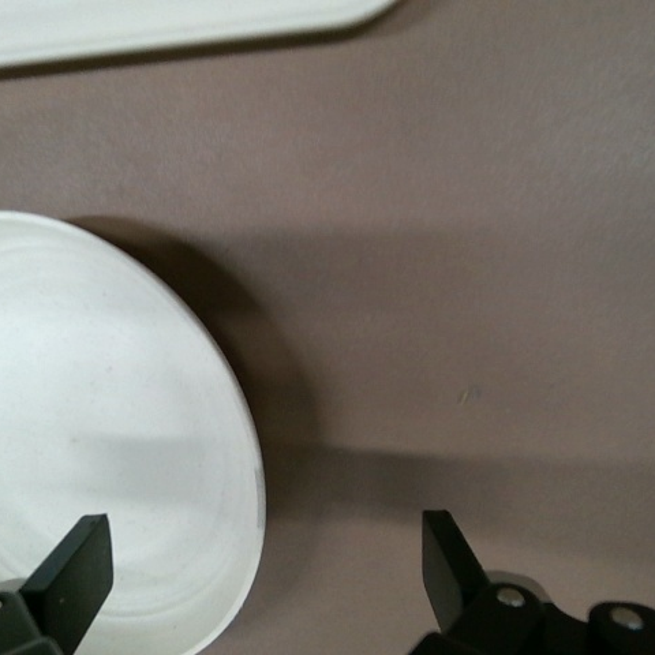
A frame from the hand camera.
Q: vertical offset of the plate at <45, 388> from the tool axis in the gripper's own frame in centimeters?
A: A correction of 2.6 centimeters up.
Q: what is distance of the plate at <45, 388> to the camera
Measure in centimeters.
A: Close to 23.1 centimeters.
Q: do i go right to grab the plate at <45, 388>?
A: Nope
